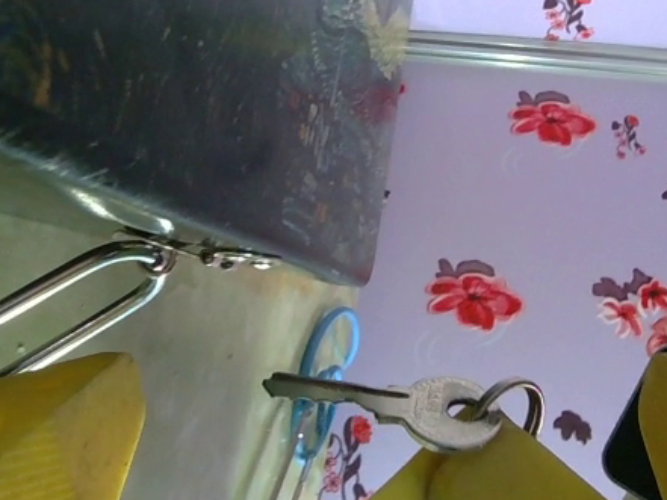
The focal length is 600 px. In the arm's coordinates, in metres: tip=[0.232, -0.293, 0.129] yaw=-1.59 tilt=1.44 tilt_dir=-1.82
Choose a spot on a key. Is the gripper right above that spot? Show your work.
Key: at (436, 431)
Spot straight below the gripper: (219, 323)
Error right in the image ≈ -0.013 m, ignoring height (the point only appears right of the landing spot because of the viewpoint)
Error up in the image ≈ 0.002 m
Image right, in the arm's axes = (cos(yaw), sin(yaw)) = (cos(-1.59), sin(-1.59)) = (-0.019, -1.000)
Image up, in the arm's axes = (-sin(yaw), cos(yaw)) = (1.000, -0.019)
Move = error right * image right + error up * image up = -0.013 * (-0.019, -1.000) + 0.002 * (1.000, -0.019) = (0.002, 0.013) m
New position = tip + move = (0.232, -0.293) + (0.002, 0.013) = (0.234, -0.280) m
Distance to move = sqrt(0.002^2 + 0.013^2) = 0.013 m
Lined up (within 0.02 m)? 0.013 < 0.02, so yes
